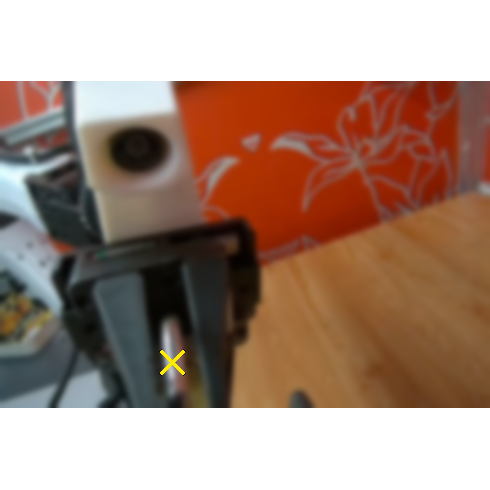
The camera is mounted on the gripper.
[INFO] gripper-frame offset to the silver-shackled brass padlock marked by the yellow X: left: 1.8 cm, up: 0.6 cm, forward: 1.1 cm
